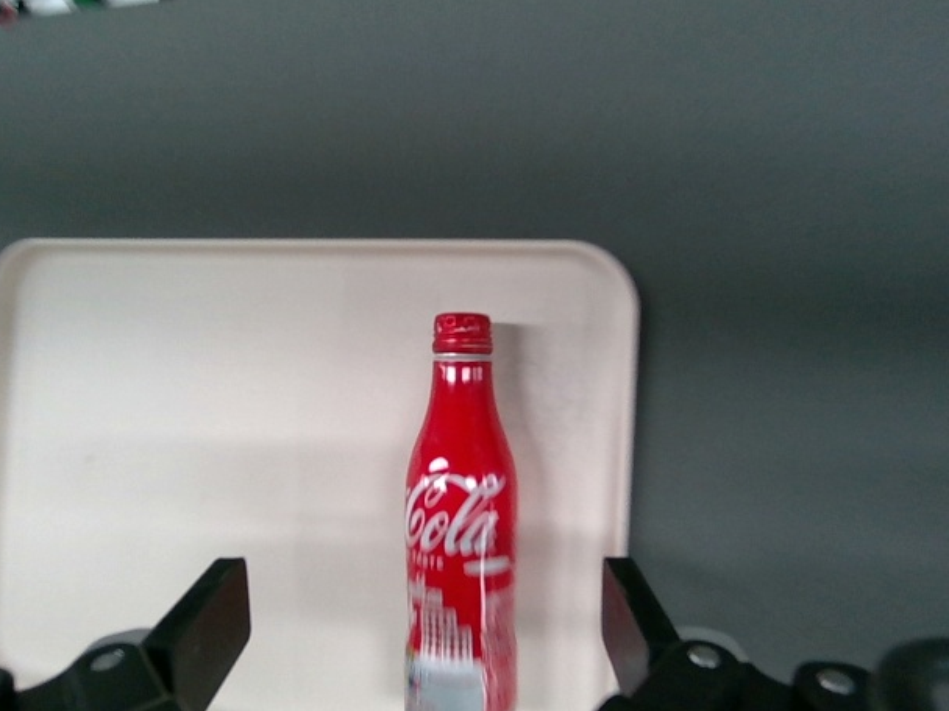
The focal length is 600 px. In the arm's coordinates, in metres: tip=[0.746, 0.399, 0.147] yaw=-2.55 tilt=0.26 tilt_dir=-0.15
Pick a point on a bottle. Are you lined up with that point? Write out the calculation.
Bottle: at (461, 519)
Spot straight below the gripper: (489, 489)
Error right in the picture ≈ -0.014 m
Error up in the picture ≈ -0.014 m
Picture right, in the arm's axes = (cos(yaw), sin(yaw)) = (cos(-2.55), sin(-2.55)) = (-0.830, -0.558)
Picture up, in the arm's axes = (-sin(yaw), cos(yaw)) = (0.558, -0.830)
Move = error right × picture right + error up × picture up = -0.014 × (-0.830, -0.558) + (-0.014) × (0.558, -0.830) = (0.004, 0.019) m
Goal = tip + move = (0.746, 0.399) + (0.004, 0.019) = (0.750, 0.418) m
Distance to move = √(0.004² + 0.019²) = 0.019 m
Lined up (within 0.02 m)? 0.019 < 0.02, so yes
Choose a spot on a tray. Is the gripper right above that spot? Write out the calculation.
Tray: at (186, 426)
Spot straight below the gripper: (489, 489)
Error right in the picture ≈ -0.187 m
Error up in the picture ≈ 0.028 m
Picture right, in the arm's axes = (cos(yaw), sin(yaw)) = (cos(-2.55), sin(-2.55)) = (-0.830, -0.558)
Picture up, in the arm's axes = (-sin(yaw), cos(yaw)) = (0.558, -0.830)
Move = error right × picture right + error up × picture up = -0.187 × (-0.830, -0.558) + 0.028 × (0.558, -0.830) = (0.171, 0.081) m
Goal = tip + move = (0.746, 0.399) + (0.171, 0.081) = (0.917, 0.480) m
Distance to move = √(0.171² + 0.081²) = 0.189 m
Lined up (within 0.02 m)? 0.189 ≥ 0.02, so no
